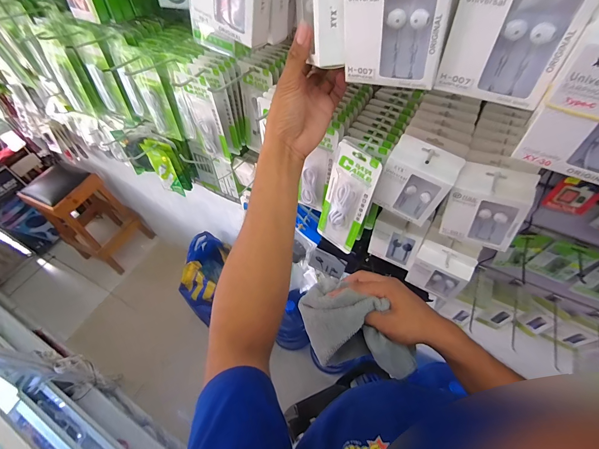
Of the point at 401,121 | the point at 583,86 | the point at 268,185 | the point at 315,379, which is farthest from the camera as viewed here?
the point at 315,379

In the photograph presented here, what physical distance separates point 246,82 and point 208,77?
0.071 meters

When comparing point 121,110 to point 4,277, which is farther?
point 4,277

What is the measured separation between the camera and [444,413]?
292mm

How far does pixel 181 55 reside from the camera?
23.49 inches

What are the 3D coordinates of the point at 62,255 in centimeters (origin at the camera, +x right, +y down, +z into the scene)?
(-170.9, 22.1, 216.0)

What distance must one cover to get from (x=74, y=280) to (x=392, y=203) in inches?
100.05

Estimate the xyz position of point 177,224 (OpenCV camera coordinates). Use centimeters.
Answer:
(-74.0, 0.1, 181.2)

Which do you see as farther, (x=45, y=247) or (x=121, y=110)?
(x=45, y=247)

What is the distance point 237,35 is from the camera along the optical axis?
338mm

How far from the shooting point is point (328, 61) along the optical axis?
12.43 inches

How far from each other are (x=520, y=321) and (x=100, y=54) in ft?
4.339

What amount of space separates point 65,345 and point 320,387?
147.5 cm

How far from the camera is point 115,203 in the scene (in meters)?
1.913

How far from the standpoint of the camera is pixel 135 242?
211.0 centimetres

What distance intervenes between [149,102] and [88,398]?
1.350 m

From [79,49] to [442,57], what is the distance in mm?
775

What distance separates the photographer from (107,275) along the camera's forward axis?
7.403 feet

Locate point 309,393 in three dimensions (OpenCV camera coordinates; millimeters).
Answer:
(58, 958, 1693)

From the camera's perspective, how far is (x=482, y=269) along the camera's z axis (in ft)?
2.764

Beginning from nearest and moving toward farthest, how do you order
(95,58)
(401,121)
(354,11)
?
(354,11), (401,121), (95,58)

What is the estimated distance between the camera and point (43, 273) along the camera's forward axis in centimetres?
215.8

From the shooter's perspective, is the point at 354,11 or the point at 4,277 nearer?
the point at 354,11
